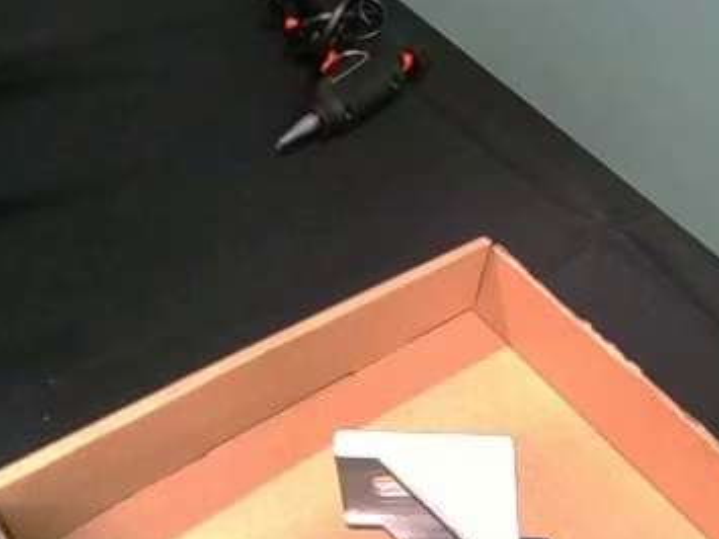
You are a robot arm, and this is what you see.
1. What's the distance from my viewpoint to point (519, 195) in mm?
Depth: 413 millimetres.
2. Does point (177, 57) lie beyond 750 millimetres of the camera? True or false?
false
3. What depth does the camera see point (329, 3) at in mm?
453 millimetres from the camera.
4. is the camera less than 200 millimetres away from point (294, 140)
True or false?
false
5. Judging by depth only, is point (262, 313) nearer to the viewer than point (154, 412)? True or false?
false
